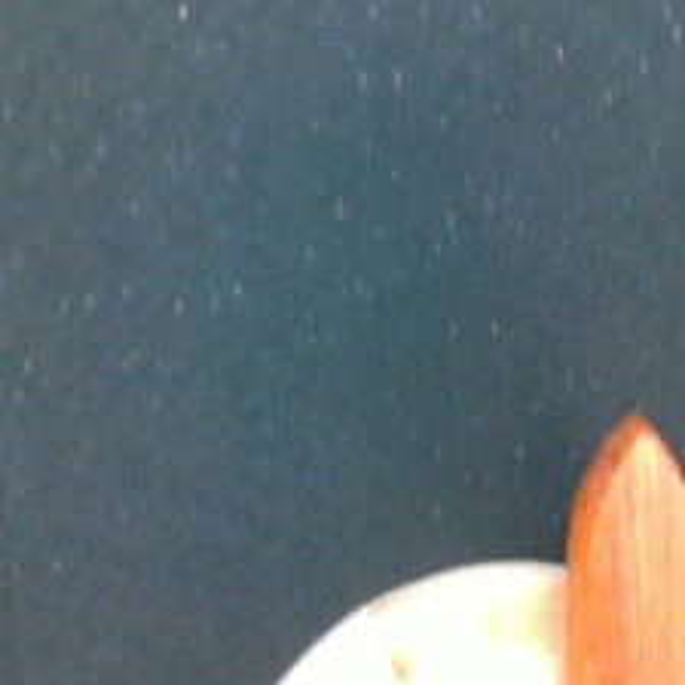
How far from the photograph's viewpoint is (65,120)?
12.5cm

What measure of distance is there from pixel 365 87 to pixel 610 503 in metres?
0.06

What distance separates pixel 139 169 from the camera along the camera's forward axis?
0.411 feet

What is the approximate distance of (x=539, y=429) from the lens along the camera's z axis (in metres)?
0.12

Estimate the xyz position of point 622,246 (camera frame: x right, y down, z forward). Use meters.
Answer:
(0.045, -0.011, 0.125)

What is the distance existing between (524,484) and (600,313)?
0.02 meters

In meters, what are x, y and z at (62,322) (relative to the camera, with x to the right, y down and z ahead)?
(-0.048, -0.002, 0.125)

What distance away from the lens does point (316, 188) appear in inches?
4.94

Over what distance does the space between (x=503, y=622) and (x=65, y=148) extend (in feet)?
0.28

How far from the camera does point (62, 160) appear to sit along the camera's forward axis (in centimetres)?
12.5

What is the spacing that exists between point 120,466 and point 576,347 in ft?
0.25

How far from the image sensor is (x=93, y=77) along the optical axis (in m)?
0.12

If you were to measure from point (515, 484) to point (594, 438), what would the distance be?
1.4cm

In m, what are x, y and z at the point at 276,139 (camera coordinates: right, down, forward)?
(-0.013, -0.023, 0.125)

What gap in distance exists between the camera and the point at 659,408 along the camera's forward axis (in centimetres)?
12.5

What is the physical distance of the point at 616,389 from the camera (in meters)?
0.12

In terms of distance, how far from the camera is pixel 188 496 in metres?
0.12

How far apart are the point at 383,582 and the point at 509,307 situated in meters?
0.04
